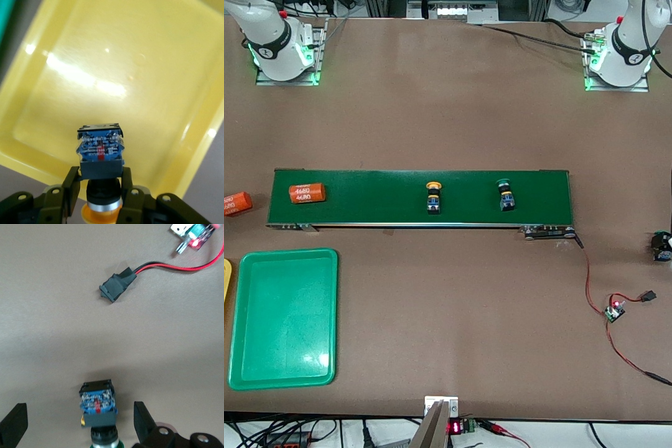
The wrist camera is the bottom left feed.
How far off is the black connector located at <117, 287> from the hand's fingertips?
4.6 in
